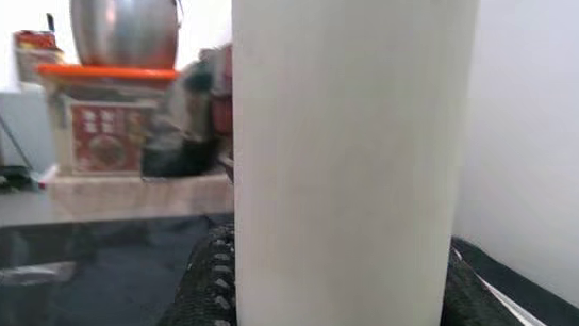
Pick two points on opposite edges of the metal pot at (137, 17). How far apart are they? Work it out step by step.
Real size: about 24.5 cm
Endpoints: (71, 14), (176, 20)
Apparent size = sqrt((176 - 71)^2 + (20 - 14)^2) = 105 px
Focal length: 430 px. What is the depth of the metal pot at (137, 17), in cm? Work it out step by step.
Distance = focal length * real size / apparent size = 430 * 24.5 / 105 = 100.3 cm
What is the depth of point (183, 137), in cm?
107.5
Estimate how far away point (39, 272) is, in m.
0.56
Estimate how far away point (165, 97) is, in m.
1.03
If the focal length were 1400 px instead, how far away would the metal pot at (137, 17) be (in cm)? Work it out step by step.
Distance = focal length * real size / apparent size = 1400 * 24.5 / 105 = 326.7 cm
